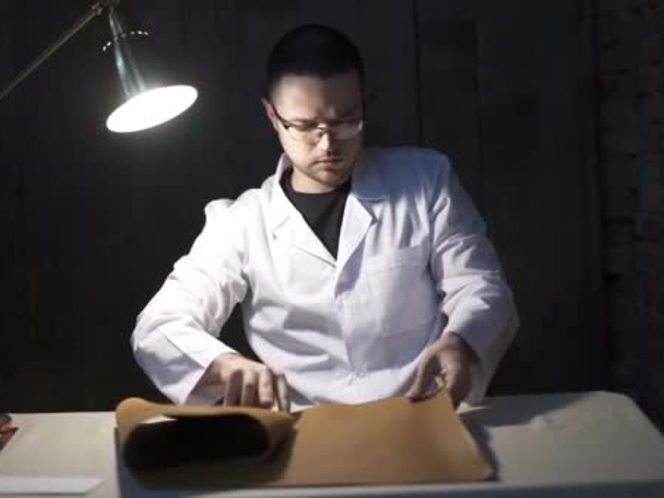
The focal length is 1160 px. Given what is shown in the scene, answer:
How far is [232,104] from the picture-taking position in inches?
112

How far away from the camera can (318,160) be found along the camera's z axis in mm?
2139

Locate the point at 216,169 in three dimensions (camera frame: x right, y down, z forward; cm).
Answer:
(-29, -20, 287)

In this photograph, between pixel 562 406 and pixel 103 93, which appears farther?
pixel 103 93

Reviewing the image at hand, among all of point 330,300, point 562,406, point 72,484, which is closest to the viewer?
point 72,484

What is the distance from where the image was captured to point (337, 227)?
224 cm

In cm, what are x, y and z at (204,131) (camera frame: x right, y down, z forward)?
(-31, -29, 286)

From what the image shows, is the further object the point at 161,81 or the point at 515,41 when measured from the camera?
the point at 515,41

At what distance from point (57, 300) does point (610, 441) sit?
1.75 m

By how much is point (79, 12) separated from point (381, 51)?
743 mm

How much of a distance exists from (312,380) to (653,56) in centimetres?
116

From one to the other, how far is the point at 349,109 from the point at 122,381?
3.81 ft

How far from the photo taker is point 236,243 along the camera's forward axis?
7.38 ft

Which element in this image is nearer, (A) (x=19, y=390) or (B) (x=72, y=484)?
(B) (x=72, y=484)

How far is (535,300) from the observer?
2.92 metres

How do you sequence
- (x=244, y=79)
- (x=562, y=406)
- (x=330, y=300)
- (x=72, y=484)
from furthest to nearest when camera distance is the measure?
(x=244, y=79) > (x=330, y=300) > (x=562, y=406) > (x=72, y=484)

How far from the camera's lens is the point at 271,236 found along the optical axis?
2.23 m

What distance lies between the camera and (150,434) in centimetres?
147

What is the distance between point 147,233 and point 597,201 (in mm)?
1123

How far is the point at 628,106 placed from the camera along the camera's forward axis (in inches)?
113

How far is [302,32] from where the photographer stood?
218 cm

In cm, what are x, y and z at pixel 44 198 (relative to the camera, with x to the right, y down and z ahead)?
(-71, -13, 288)

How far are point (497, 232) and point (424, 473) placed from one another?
5.32 ft
